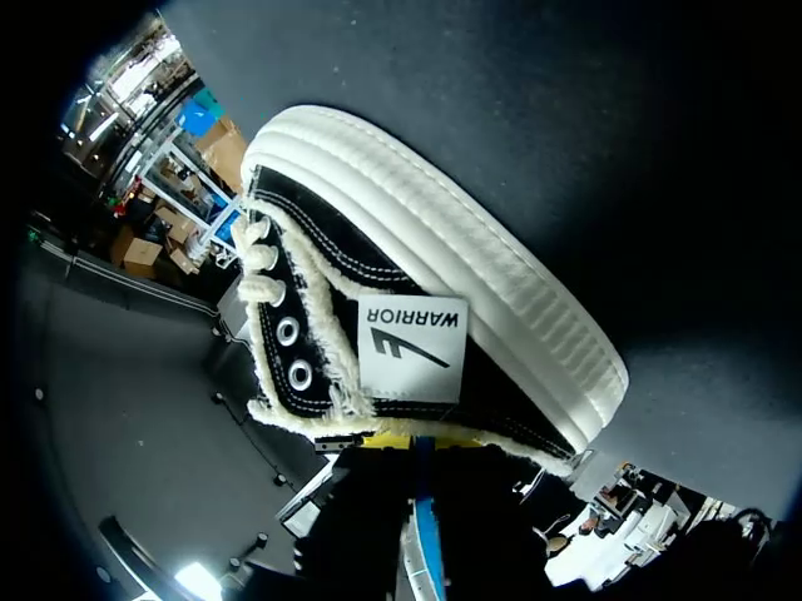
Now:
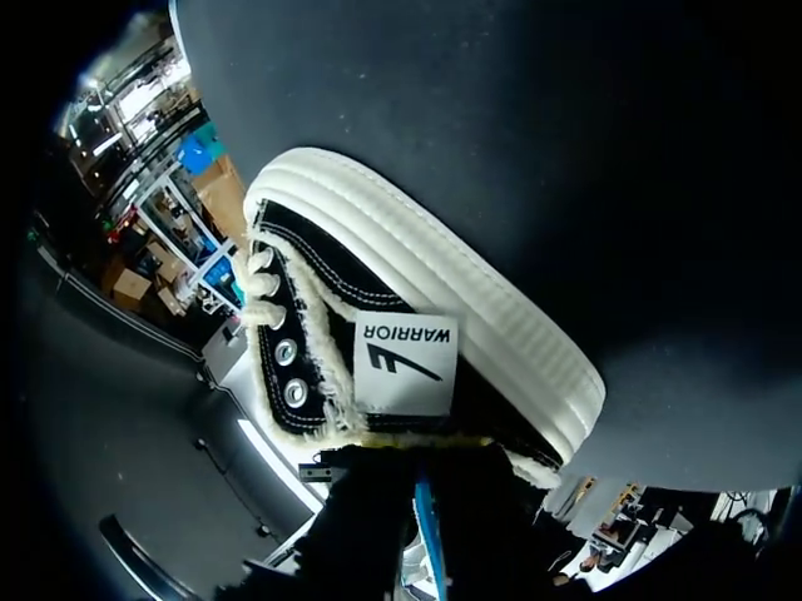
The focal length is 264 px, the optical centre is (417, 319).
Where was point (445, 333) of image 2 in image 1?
[453, 317]
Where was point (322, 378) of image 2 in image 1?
[327, 361]
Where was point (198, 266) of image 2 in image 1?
[209, 223]
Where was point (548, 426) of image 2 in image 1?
[562, 418]
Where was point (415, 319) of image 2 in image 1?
[420, 302]
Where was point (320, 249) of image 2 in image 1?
[317, 218]
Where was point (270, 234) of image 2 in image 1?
[264, 203]
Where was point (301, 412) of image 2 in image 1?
[306, 395]
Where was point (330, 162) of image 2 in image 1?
[327, 119]
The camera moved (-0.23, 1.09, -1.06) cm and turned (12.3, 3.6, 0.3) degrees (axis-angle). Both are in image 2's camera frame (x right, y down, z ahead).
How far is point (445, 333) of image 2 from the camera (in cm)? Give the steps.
Same point in image 1: (453, 317)
Lens distortion: small
Without the rotation = (453, 317) rotated by (-12.3, -3.6, -0.3) degrees = (437, 374)
Shift in y = 374 - 333 = 41 px
Pixels from centre = 374 - 319 = 55 px
Depth = (focal length × move down - pixels from centre × move ahead) / shift = (264 × 1.09 - 55 × (-1.06)) / 41 = (287.76 - (-58.3)) / 41 = 346.06 / 41 = 8.4 cm
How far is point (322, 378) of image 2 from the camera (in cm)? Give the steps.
Same point in image 1: (327, 361)
Lens distortion: small
Without the rotation = (327, 361) rotated by (-12.3, -3.6, -0.3) degrees = (302, 425)
Shift in y = 425 - 378 = 47 px
Pixels from centre = 425 - 319 = 106 px
Depth = (focal length × move down - pixels from centre × move ahead) / shift = (264 × 1.09 - 106 × (-1.06)) / 47 = (287.76 - (-112.36)) / 47 = 400.12 / 47 = 8.5 cm
